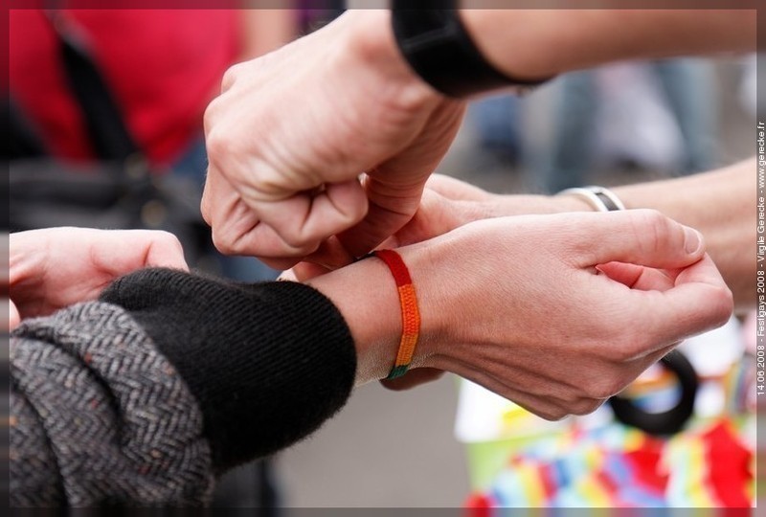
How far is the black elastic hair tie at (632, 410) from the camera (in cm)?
107.7
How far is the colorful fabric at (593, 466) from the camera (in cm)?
119.8
